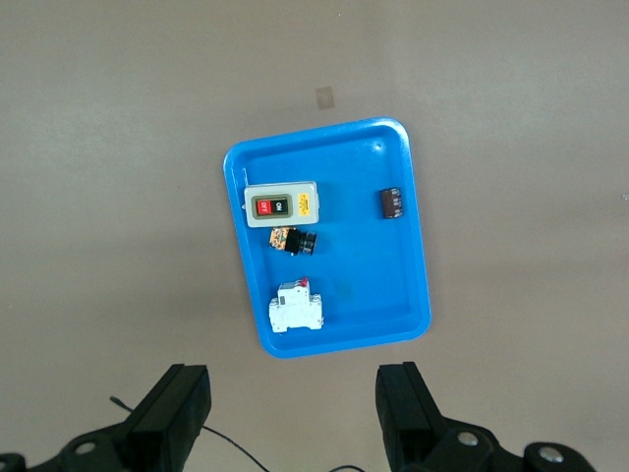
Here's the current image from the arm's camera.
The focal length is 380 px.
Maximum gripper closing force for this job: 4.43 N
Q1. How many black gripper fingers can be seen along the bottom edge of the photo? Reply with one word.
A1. Two

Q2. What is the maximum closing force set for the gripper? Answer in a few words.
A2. 4.43 N

Q3. From the camera's point of view, which is nearer: the point at (455, 417) or the blue tray seen at (413, 246)? Reply in plain English.
A3. Depth-wise, of the point at (455, 417) and the blue tray seen at (413, 246), the nearer is the blue tray seen at (413, 246).

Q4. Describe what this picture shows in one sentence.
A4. A blue tray holding a few small electrical parts lies on a plain greyish-brown surface, with two black gripper fingers and a thin black cable at the bottom of the view.

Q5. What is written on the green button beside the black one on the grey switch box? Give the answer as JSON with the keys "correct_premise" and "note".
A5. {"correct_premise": false, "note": "The button beside the black one is red, not green."}

